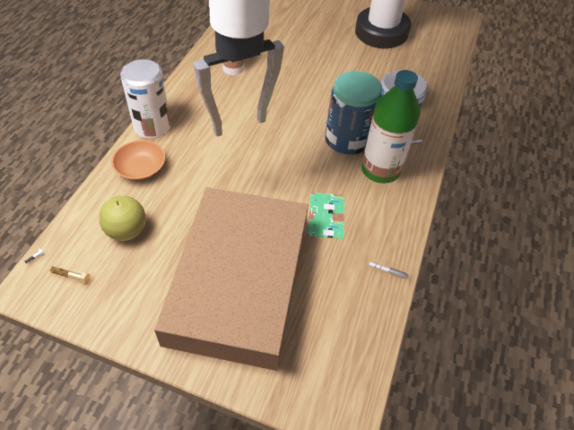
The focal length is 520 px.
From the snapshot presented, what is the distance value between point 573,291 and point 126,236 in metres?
1.52

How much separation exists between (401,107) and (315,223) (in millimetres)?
211

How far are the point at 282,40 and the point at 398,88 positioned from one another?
0.44 meters

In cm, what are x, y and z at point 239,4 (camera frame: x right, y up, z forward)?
(-5.2, 23.0, 56.3)

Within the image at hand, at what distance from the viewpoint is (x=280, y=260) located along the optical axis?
697 mm

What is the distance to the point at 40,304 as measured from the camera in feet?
2.28

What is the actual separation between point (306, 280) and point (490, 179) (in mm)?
1468

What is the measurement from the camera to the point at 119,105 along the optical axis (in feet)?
7.07

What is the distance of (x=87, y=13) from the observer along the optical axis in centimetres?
255.9

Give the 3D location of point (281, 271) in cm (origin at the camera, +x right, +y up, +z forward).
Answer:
(-0.8, -7.5, 68.6)

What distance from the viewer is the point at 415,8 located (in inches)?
46.64

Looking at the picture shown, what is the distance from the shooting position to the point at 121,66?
7.588 ft

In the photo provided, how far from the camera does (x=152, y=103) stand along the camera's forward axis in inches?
32.90

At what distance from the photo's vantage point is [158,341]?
0.65 m

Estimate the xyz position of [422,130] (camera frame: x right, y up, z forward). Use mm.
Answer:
(242, 151, 940)

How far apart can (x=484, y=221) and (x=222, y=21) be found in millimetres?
1514

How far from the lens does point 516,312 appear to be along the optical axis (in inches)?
65.07

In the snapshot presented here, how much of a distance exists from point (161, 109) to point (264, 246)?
321mm
